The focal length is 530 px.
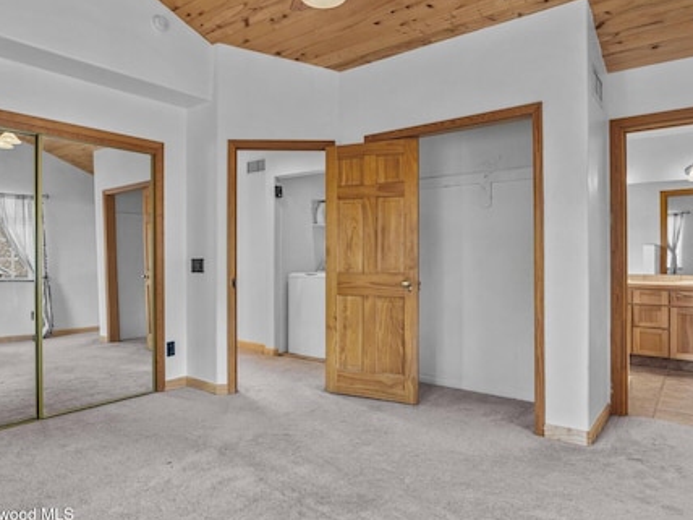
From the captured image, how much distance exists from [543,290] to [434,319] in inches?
52.8

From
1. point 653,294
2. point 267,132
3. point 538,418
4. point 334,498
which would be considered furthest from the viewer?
point 653,294

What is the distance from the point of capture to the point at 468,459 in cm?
300

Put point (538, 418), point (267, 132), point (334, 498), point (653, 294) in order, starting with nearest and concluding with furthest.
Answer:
point (334, 498) → point (538, 418) → point (267, 132) → point (653, 294)

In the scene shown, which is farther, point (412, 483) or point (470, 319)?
point (470, 319)

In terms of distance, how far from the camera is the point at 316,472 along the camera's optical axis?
2748mm

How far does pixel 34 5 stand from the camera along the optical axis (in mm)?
3020

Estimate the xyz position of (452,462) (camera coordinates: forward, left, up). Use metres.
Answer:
(2.95, -0.56, -1.09)

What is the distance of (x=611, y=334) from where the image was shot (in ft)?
13.7

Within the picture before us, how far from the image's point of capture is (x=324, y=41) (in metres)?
3.96

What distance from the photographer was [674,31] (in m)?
3.58

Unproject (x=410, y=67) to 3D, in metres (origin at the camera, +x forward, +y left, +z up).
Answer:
(4.06, -0.47, 1.46)

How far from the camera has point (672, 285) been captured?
219 inches

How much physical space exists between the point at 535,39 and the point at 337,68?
1.57 metres

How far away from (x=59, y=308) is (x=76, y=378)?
1.74 ft

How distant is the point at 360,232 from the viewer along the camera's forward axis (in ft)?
13.7

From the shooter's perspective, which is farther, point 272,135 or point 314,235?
point 314,235

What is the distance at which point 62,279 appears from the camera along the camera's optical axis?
3589mm

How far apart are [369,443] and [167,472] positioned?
1.18 m

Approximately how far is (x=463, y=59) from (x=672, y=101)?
1.51 m

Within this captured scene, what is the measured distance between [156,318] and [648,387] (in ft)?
13.9

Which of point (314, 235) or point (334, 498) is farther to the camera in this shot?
point (314, 235)

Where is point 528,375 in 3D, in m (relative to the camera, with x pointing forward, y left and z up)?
(4.26, -1.38, -0.88)
